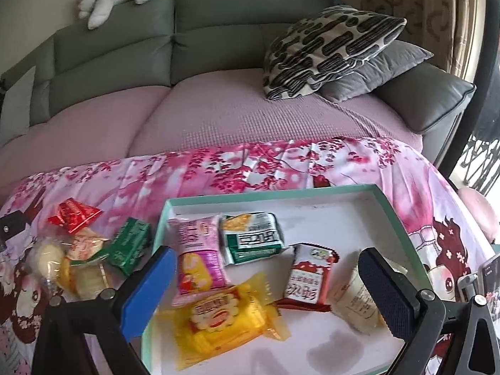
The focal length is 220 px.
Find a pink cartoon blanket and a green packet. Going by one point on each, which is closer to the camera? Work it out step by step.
Pink cartoon blanket: at (132, 187), depth ≈ 31.7 cm
Green packet: at (250, 237), depth ≈ 22.8 cm
Compare the depths: 22.8 < 31.7
Closer: green packet
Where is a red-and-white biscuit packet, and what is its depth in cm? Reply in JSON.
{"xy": [308, 283], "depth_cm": 19.0}
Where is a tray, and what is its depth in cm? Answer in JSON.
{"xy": [324, 355], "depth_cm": 15.5}
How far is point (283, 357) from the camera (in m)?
0.157
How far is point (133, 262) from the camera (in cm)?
21.3
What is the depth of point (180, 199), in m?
0.266
